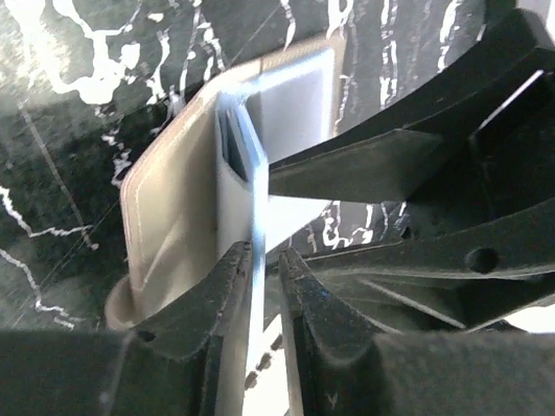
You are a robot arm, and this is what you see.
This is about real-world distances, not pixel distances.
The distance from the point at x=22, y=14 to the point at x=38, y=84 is 0.019 metres.
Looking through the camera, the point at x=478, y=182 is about 0.177 metres away.
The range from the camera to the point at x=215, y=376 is 0.064 metres.
